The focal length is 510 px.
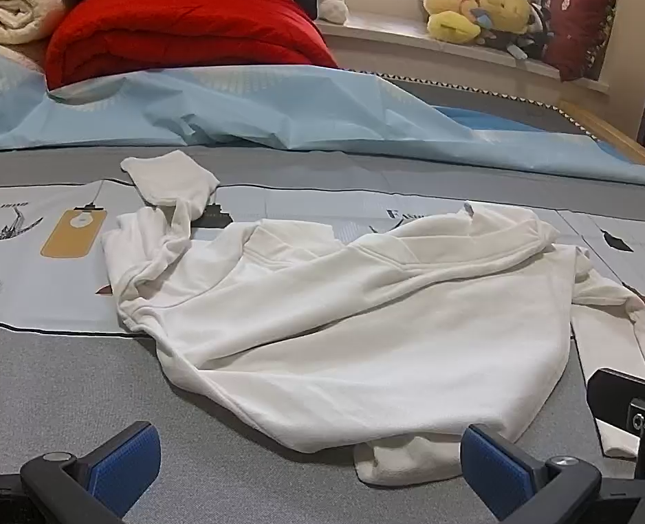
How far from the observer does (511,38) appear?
1479 mm

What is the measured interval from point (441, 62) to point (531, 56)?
0.36m

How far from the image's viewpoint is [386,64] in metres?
1.41

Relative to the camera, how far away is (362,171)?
2.652ft

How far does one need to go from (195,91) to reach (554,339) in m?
0.70

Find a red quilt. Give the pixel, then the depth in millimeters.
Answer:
[188,30], 823 millimeters

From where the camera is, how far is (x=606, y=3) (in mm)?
1285

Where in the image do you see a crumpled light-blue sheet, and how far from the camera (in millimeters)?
(223,114), 839 millimeters

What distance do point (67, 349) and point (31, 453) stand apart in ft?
0.37

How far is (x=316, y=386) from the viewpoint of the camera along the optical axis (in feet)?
1.17

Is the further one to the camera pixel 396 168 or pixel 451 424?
pixel 396 168

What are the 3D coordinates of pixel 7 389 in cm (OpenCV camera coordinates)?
(-25.7, 9.9, 35.1)

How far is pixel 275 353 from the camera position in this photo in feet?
1.38

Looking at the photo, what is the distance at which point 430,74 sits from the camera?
143.3 centimetres

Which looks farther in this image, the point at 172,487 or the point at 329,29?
the point at 329,29

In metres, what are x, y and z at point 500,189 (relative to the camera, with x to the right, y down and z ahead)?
(0.303, -0.127, 0.833)

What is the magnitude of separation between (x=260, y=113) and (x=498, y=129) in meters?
0.58

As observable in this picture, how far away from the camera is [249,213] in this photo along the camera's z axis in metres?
0.65

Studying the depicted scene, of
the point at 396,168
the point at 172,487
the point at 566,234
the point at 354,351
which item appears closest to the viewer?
the point at 172,487
